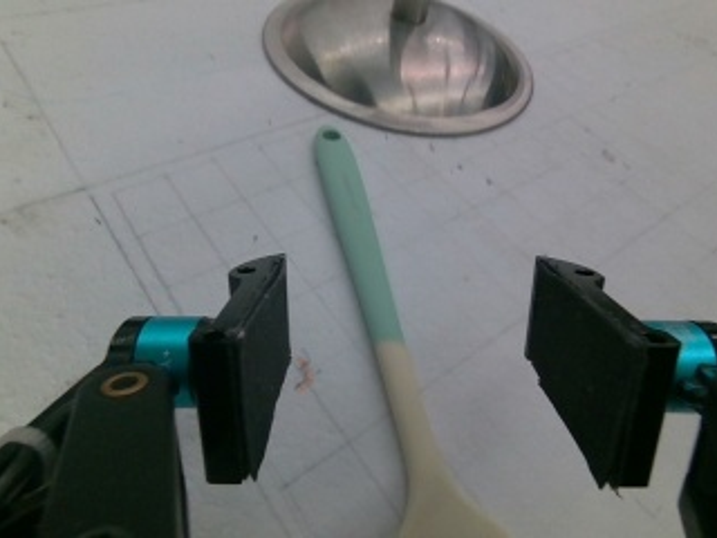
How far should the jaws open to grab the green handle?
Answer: 0.5 inches
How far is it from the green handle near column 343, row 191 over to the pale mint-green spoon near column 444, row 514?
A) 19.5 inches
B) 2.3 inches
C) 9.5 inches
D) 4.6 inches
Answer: D)
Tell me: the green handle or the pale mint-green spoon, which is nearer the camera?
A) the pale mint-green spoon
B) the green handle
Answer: A)
